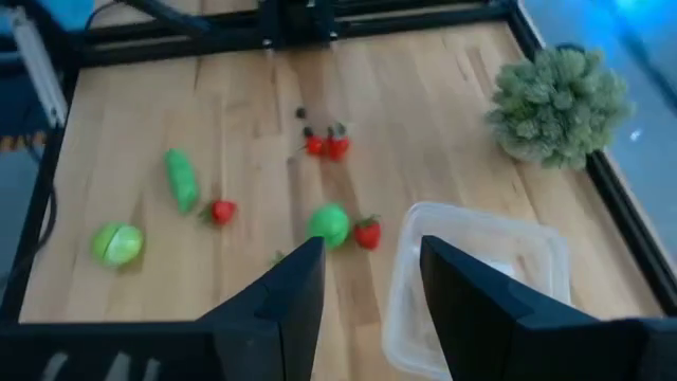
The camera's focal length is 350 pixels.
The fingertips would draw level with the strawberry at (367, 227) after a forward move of 10.4 inches.
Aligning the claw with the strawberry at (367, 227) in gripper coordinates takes 0.6 inches right and 4.8 inches down.
